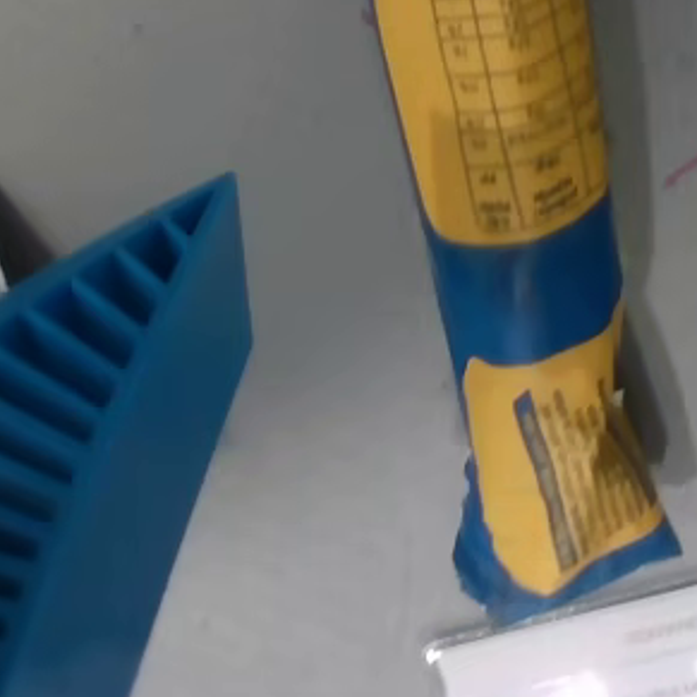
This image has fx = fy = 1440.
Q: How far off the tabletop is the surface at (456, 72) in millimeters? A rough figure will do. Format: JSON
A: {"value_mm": 30}
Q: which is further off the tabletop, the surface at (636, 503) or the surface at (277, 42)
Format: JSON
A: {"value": "surface at (636, 503)"}
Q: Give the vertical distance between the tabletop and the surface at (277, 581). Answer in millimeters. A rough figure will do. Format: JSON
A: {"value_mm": 0}
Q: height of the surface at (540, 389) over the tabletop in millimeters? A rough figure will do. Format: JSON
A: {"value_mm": 32}
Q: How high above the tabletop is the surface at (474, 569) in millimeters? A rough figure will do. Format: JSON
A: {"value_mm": 24}
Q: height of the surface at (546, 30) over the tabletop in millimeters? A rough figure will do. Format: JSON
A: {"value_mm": 32}
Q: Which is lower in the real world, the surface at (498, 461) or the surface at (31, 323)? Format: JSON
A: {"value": "surface at (498, 461)"}
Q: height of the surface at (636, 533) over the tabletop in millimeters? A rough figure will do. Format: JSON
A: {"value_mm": 22}
